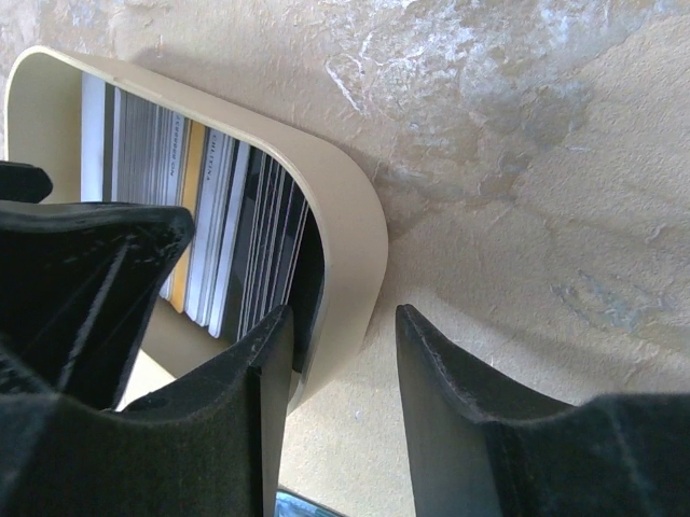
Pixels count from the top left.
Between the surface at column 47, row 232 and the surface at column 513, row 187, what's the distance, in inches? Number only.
5.0
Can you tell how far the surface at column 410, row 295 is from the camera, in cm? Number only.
16.6
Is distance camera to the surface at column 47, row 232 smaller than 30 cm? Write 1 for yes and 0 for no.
1
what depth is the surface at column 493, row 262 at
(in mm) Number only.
147
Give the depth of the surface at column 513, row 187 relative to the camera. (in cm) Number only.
13.9
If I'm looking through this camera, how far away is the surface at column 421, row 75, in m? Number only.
0.149
